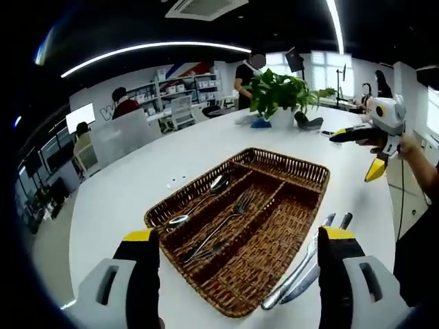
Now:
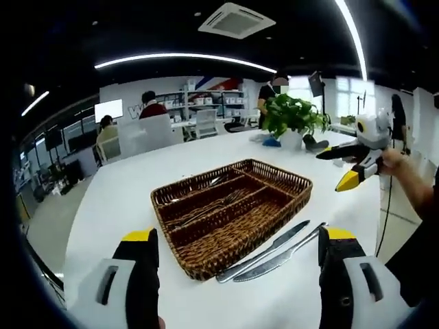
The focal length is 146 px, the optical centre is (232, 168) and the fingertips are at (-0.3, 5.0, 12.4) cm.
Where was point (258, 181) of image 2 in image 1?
[273, 177]
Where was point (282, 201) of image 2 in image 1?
[304, 197]
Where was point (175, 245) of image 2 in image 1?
[199, 283]
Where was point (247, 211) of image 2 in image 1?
[268, 216]
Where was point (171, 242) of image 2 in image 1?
[192, 282]
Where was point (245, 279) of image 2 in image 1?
[291, 298]
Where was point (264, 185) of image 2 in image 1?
[281, 181]
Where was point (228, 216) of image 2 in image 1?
[250, 229]
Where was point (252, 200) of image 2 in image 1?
[272, 202]
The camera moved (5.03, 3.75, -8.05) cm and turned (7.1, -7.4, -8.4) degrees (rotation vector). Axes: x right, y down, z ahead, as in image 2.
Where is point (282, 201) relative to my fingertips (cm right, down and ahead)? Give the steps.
Same point in image 1: (304, 197)
Lens distortion: too large to triangulate
Estimated depth ~ 31.8 cm
Right of the camera ~ 11.7 cm
Down from the camera ~ 7.5 cm
Offset = (right, down, depth) - fingertips = (11.7, 7.5, 31.8) - (-0.3, 5.0, 12.4) = (12.0, 2.5, 19.4) cm
Would the fingertips close on that exact spot? no
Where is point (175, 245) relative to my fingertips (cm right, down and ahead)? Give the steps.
Same point in image 1: (199, 283)
Lens distortion: too large to triangulate
Estimated depth ~ 22.5 cm
Right of the camera ~ -10.4 cm
Down from the camera ~ 13.9 cm
Offset = (right, down, depth) - fingertips = (-10.4, 13.9, 22.5) - (-0.3, 5.0, 12.4) = (-10.1, 8.9, 10.1) cm
Would the fingertips close on that exact spot? no
